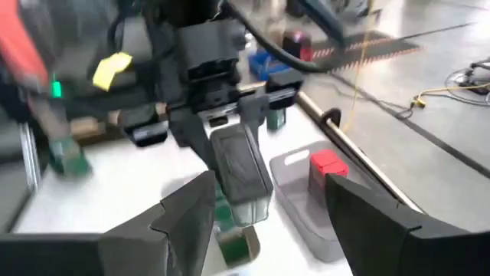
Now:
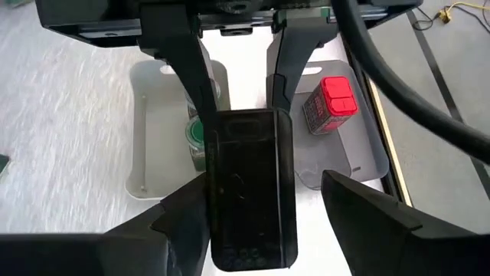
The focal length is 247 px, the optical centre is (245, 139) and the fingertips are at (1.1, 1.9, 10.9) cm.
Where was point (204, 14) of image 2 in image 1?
[201, 111]
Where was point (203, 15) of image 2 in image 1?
[200, 112]
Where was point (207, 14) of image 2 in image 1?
[202, 110]
